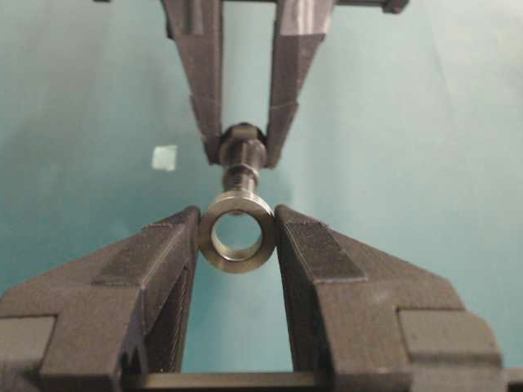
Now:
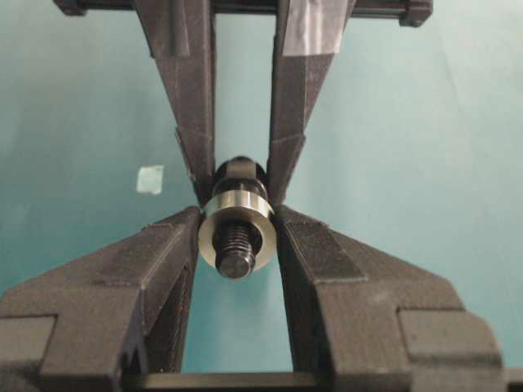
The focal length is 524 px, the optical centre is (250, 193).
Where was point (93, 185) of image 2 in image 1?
[113, 160]
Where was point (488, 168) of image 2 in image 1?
[472, 151]
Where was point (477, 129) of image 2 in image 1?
[464, 117]
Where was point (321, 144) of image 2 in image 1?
[319, 128]
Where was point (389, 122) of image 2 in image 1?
[382, 109]
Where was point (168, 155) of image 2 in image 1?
[180, 135]
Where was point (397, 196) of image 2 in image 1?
[388, 175]
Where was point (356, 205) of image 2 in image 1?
[350, 182]
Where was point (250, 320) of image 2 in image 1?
[253, 280]
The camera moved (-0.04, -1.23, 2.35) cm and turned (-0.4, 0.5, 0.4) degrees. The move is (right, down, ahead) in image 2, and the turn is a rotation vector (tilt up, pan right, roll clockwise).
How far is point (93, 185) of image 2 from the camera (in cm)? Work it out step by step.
Match in image 1: (113, 160)
Lens distortion: small
Corrected for the turn = (113, 160) rotated by (0.4, -0.5, -0.4) degrees = (108, 157)
Shift in y = 157 - 185 = -28 px
Pixels from centre = 157 - 193 = -36 px
Depth = (focal length * move down - pixels from centre * move ahead) / shift = (524 * (-1.23) - (-36) * 2.35) / (-28) = (-644.52 - (-84.6)) / (-28) = -559.92 / (-28) = 20.0 cm
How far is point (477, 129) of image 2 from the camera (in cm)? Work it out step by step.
Match in image 1: (464, 117)
Lens distortion: small
Corrected for the turn = (464, 117) rotated by (0.4, -0.5, -0.4) degrees = (458, 112)
Shift in x = 458 - 477 = -19 px
Pixels from centre = 458 - 250 = 208 px
Depth = (focal length * move right - pixels from centre * move ahead) / shift = (524 * (-0.04) - 208 * 2.35) / (-19) = (-20.96 - 488.8) / (-19) = -509.76 / (-19) = 26.8 cm
